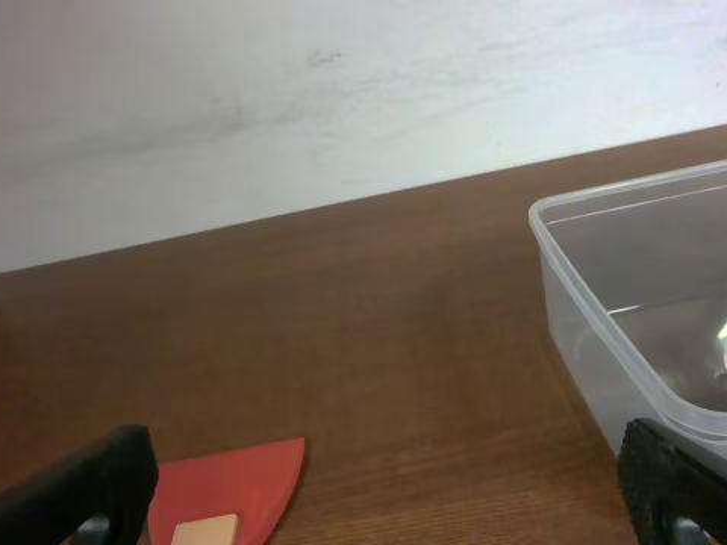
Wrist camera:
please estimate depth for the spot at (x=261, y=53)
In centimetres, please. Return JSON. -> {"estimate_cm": 53.5}
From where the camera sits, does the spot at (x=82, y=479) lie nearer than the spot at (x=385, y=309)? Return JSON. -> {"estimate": true}
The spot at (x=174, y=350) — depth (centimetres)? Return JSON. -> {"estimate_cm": 43.3}
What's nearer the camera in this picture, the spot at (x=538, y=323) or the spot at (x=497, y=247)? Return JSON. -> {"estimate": "spot at (x=538, y=323)"}
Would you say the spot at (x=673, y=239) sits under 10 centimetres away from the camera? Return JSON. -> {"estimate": false}
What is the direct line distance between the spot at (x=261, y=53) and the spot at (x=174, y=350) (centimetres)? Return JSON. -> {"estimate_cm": 32.4}
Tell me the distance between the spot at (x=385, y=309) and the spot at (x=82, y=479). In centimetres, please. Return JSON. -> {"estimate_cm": 34.2}
